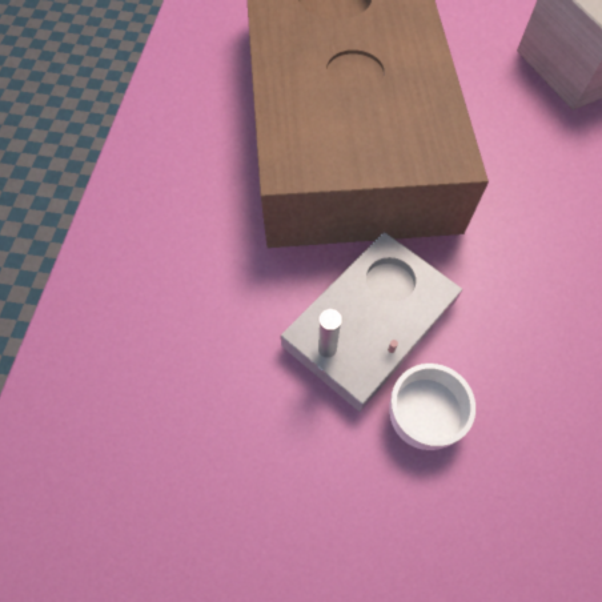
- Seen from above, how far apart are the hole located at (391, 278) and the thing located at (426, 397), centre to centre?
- 81 millimeters.
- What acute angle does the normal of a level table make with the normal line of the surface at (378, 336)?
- 0 deg.
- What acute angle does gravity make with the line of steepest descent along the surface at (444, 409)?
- 90 deg.
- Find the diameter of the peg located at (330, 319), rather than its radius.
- 11 millimeters.
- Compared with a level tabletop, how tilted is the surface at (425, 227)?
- 90 deg.
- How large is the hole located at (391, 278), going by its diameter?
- 31 millimeters.
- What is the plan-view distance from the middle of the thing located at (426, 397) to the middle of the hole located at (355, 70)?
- 215 millimeters.
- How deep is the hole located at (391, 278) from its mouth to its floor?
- 7 millimeters.
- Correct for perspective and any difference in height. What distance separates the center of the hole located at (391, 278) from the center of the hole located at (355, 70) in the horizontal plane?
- 134 millimeters.
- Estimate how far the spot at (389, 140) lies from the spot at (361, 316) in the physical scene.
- 107 millimeters.
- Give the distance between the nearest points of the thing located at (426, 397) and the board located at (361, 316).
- 6 millimeters.
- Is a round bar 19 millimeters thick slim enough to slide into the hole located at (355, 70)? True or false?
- True.
